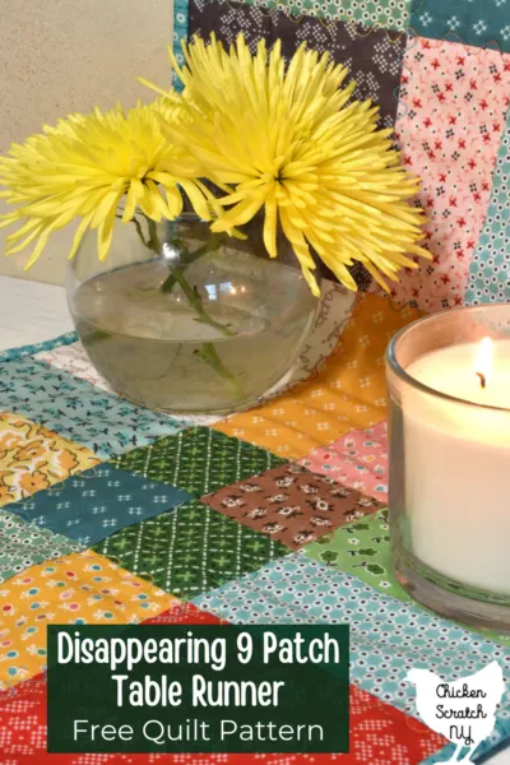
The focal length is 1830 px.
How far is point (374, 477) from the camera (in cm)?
83.1
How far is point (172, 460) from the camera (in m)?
0.84
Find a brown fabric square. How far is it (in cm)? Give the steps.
Position in the image: (291, 504)
Opposite edges: (203, 500), (381, 506)
Size in pixels = sqrt((381 - 203)^2 + (506 - 500)^2) = 178 px
True size: about 7.9 cm
Distance from the camera = focal length * true size / size in pixels = 1830 * 7.9 / 178 = 81.2 cm
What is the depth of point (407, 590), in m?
0.74
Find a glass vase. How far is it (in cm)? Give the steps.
Position in the image: (190, 313)
Opposite edges: (68, 295), (310, 330)
Size in pixels = sqrt((310 - 68)^2 + (330 - 295)^2) = 245 px
True size: about 11.6 cm
Distance from the camera = focal length * true size / size in pixels = 1830 * 11.6 / 245 = 86.6 cm
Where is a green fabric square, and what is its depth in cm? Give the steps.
Position in the image: (189, 548)
Opposite edges: (92, 548), (288, 551)
Size in pixels = sqrt((288 - 92)^2 + (551 - 548)^2) = 196 px
True size: about 8.3 cm
Distance from the camera = focal length * true size / size in pixels = 1830 * 8.3 / 196 = 77.5 cm
